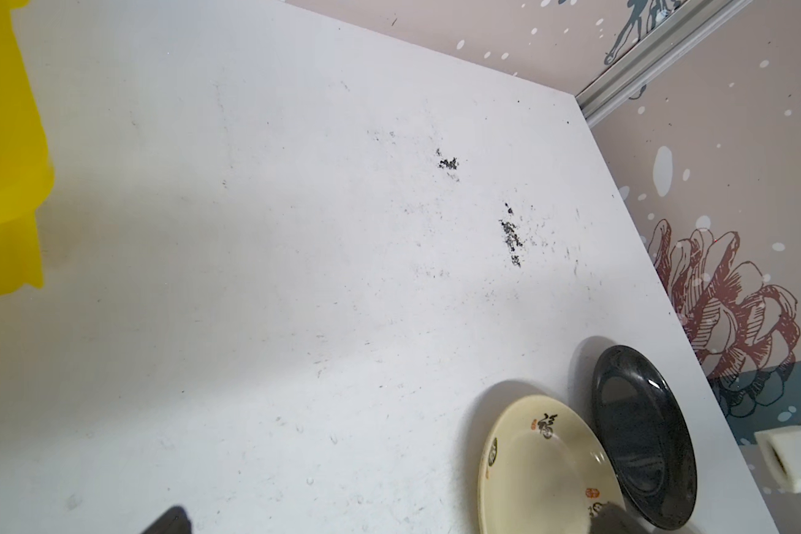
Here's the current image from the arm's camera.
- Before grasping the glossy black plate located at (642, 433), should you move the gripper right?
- yes
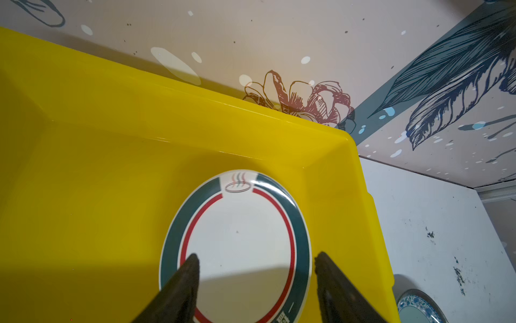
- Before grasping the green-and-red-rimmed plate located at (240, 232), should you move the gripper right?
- no
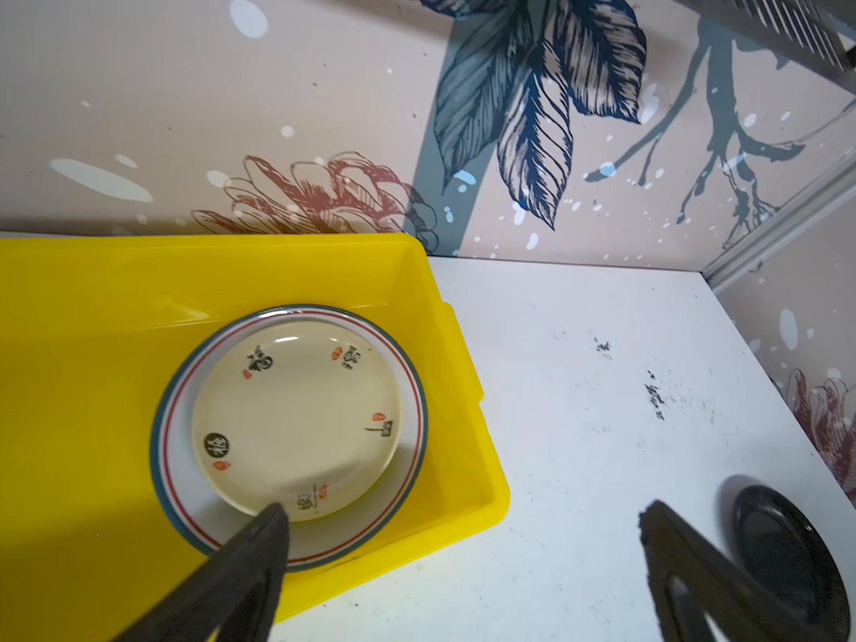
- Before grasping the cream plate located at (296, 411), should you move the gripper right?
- no
